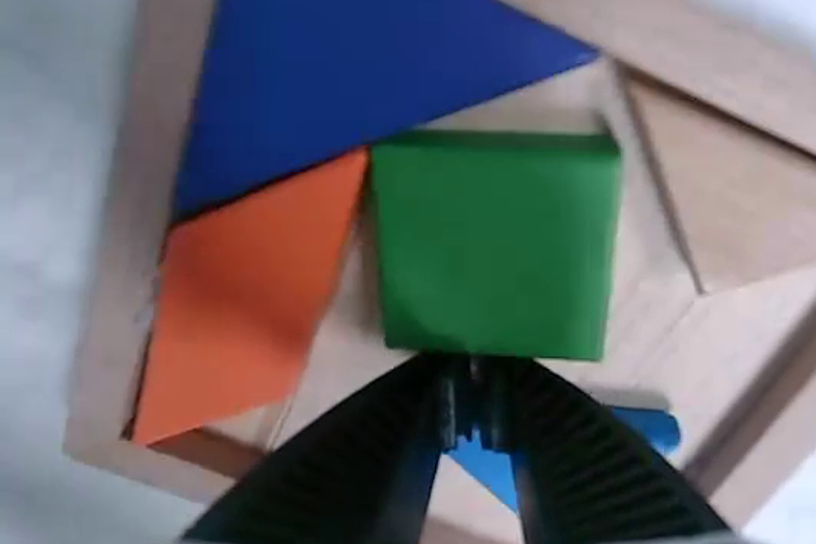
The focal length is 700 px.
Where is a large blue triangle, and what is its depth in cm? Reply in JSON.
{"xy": [337, 48], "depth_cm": 9.3}
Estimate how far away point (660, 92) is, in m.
0.093
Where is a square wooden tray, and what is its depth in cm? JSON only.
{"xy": [767, 102], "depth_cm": 9.0}
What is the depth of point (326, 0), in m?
0.091
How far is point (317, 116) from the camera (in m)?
0.098
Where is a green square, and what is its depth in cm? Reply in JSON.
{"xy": [495, 242], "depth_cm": 10.2}
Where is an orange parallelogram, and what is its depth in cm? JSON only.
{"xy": [246, 292], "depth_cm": 11.2}
